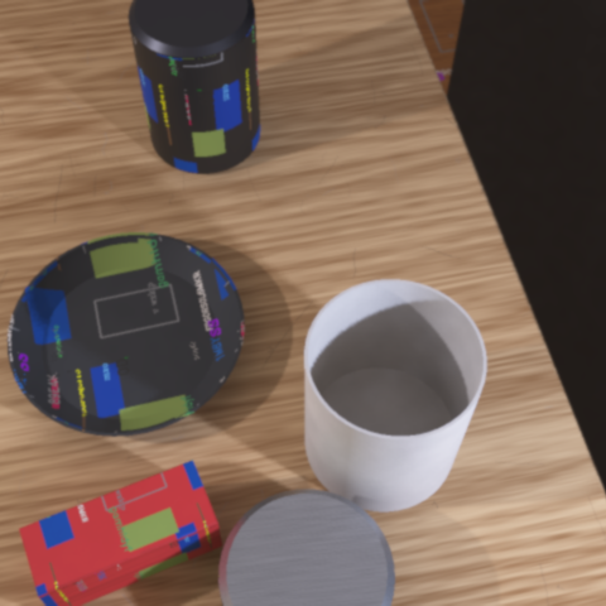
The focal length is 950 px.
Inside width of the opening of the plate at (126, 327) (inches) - 5 inches
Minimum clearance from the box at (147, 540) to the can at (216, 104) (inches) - 8 inches
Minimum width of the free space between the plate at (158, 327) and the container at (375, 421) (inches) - 2 inches
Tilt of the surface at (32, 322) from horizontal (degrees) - 41 deg
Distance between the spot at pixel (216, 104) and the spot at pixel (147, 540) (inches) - 10 inches
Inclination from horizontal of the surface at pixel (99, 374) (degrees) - 0 deg
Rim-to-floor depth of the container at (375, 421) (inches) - 3 inches
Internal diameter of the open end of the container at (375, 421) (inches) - 3 inches
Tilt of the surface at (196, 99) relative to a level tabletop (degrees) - 90 deg
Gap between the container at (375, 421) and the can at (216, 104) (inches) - 7 inches
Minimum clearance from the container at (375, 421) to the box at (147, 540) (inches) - 2 inches
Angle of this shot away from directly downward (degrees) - 32 deg
